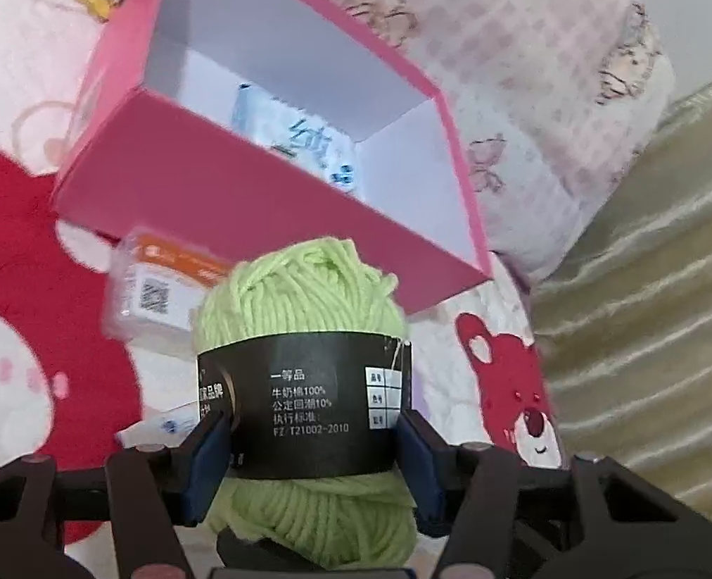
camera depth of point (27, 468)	0.077 meters
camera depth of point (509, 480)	0.090 meters
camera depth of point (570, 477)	0.091 meters
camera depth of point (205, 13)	0.356 meters
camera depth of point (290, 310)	0.150 meters
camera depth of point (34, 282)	0.229 meters
